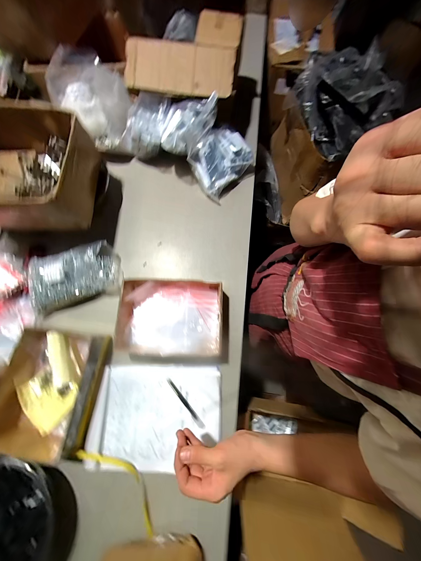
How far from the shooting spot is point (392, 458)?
0.620 feet

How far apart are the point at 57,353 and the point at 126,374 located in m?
0.158

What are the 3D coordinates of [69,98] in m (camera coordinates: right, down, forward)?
(-0.402, -0.518, 0.537)

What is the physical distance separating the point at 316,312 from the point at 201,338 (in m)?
0.297

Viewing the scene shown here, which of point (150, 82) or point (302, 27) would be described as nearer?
point (150, 82)

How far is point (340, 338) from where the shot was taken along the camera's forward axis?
0.717 ft

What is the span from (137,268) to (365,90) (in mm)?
965

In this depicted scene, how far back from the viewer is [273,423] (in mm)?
680

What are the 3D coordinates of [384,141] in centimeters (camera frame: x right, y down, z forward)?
(11.3, -9.0, 12.2)

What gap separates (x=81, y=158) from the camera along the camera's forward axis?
1.674 feet

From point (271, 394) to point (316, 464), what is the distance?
0.833m

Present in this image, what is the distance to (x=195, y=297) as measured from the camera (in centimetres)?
49.3

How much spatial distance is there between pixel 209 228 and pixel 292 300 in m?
0.363

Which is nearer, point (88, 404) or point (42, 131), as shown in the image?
point (88, 404)

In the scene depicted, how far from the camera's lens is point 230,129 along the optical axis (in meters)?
0.579

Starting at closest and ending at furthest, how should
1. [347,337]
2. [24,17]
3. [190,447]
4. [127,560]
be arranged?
[347,337]
[190,447]
[127,560]
[24,17]

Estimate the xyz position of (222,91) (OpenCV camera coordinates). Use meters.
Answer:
(0.039, -0.602, 0.602)

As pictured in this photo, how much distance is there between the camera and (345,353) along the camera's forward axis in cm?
21.4

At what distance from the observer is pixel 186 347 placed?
0.473 m

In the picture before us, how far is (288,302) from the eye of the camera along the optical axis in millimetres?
336

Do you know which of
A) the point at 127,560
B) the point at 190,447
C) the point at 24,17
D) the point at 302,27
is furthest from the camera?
the point at 302,27

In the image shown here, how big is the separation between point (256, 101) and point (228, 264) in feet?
2.042
